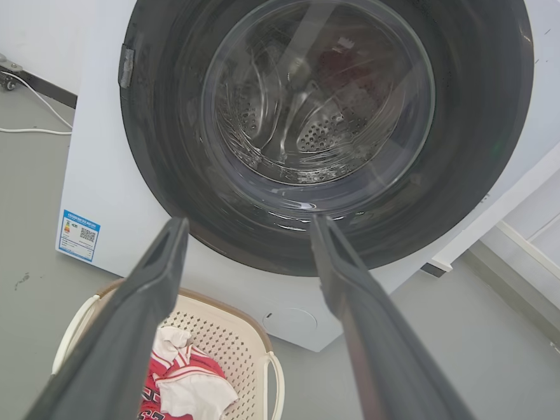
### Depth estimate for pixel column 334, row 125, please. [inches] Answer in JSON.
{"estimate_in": 18.5}

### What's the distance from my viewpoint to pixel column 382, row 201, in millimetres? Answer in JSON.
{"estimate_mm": 470}

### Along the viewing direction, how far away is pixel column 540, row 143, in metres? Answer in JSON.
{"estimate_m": 0.427}

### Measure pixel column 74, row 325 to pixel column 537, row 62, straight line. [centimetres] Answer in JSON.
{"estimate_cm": 64.8}

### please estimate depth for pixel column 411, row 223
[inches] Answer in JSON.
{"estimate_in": 18.4}

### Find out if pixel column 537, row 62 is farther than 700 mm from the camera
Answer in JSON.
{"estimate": false}

